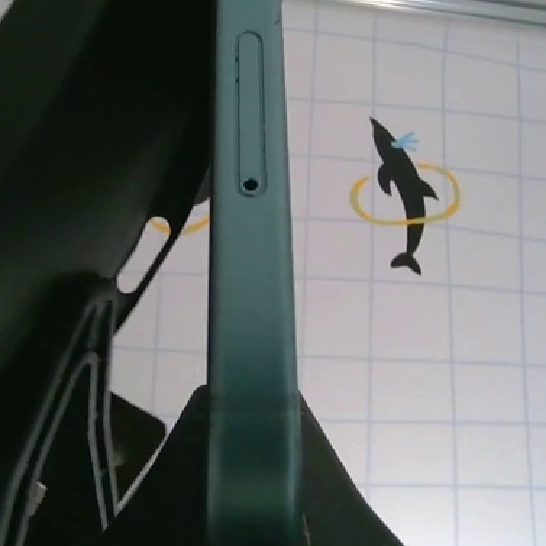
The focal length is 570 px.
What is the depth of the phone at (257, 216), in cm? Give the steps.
Physical size ≈ 1.0 cm
Edges: (210, 218), (289, 216)
Size in the image = √((289 - 210)² + (218 - 216)²) = 79 px
Distance from the camera = focal length × physical size / size in the image = 570 × 1.0 / 79 = 7.2 cm
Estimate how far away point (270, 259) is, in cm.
7.0
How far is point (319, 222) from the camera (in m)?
0.646
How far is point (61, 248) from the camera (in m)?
0.092
